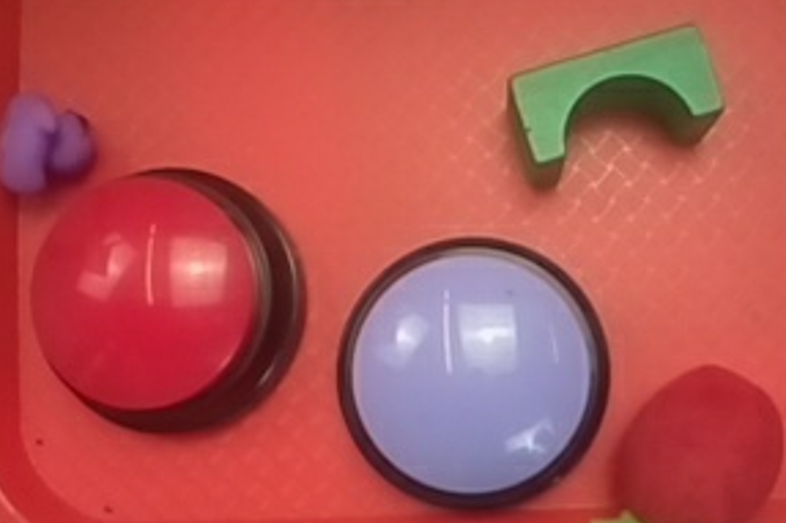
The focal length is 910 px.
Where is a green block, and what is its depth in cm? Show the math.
Pixel: (620, 99)
Opposite edges: (519, 131), (717, 74)
Size in the image = √((717 − 519)² + (131 − 74)²) = 206 px
Actual size ≈ 6.3 cm
Depth = focal length × actual size ÷ size in the image = 910 × 6.3 ÷ 206 = 27.8 cm
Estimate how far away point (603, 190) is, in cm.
30.7
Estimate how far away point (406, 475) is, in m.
0.274
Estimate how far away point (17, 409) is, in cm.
30.1
